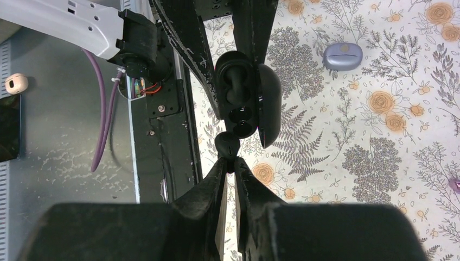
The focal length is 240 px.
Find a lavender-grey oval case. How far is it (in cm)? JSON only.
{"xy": [342, 56], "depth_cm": 40.0}
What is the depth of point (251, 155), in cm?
43.6
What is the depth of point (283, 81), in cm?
44.2
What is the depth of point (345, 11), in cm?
43.5
